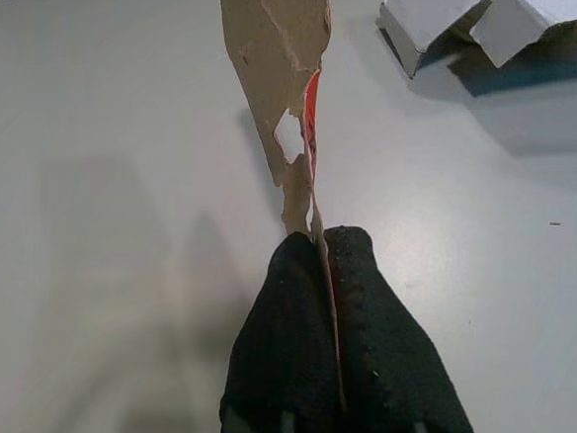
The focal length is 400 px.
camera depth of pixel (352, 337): 2.5 inches
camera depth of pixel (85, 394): 5.4 inches
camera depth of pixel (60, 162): 9.0 inches
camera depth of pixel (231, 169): 8.3 inches
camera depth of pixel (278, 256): 3.4 inches
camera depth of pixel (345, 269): 3.0 inches
